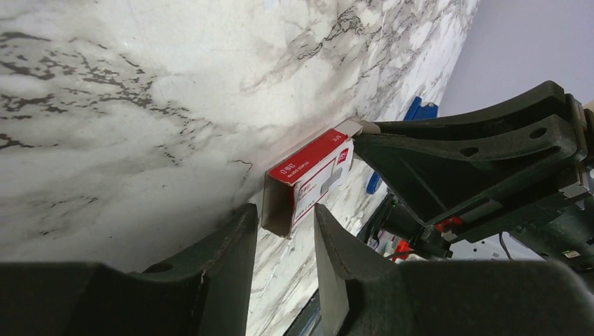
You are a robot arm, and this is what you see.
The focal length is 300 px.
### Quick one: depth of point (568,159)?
15cm.

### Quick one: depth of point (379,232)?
59cm.

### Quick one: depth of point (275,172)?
15cm.

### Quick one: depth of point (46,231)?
7cm.

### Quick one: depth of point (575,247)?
18cm.

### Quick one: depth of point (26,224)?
7cm.

